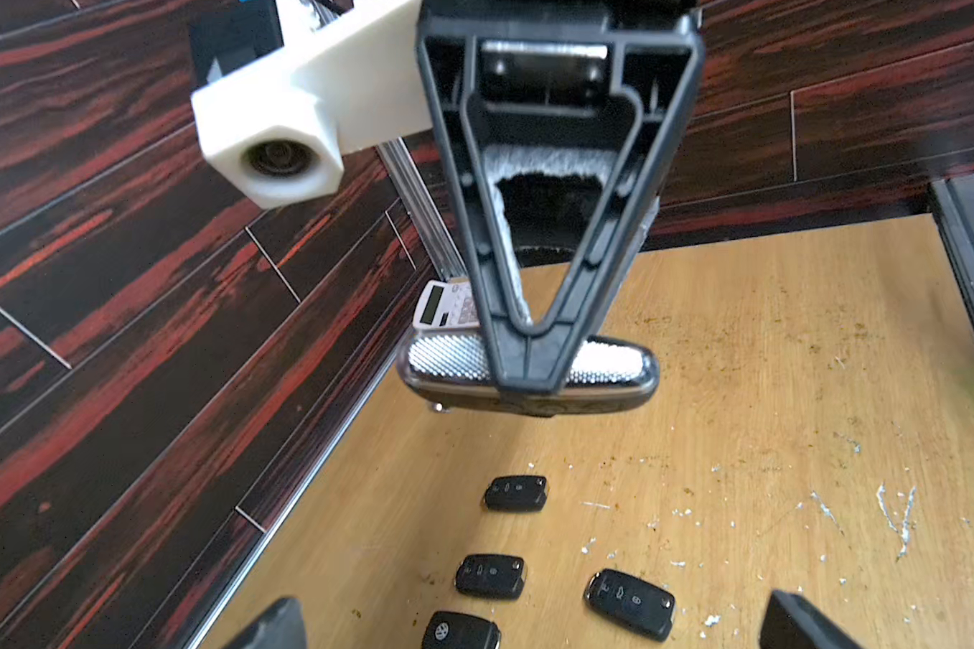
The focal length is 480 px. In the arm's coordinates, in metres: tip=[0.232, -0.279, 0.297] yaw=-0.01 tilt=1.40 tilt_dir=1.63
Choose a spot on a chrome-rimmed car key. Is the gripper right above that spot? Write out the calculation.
Chrome-rimmed car key: at (612, 363)
Spot straight below the gripper: below the picture
Gap right in the picture ~ 0.028 m
Gap up in the picture ~ 0.040 m
Picture right, in the arm's axes = (cos(yaw), sin(yaw)) = (cos(-0.01), sin(-0.01)) = (1.000, -0.010)
Picture up, in the arm's axes = (-sin(yaw), cos(yaw)) = (0.010, 1.000)
Move = gap right * picture right + gap up * picture up = 0.028 * (1.000, -0.010) + 0.040 * (0.010, 1.000) = (0.028, 0.040) m
Target = tip + move = (0.232, -0.279) + (0.028, 0.040) = (0.260, -0.239) m
Length of the move = sqrt(0.028**2 + 0.040**2) = 0.049 m
Lined up (within 0.02 m)? 0.049 >= 0.02, so no
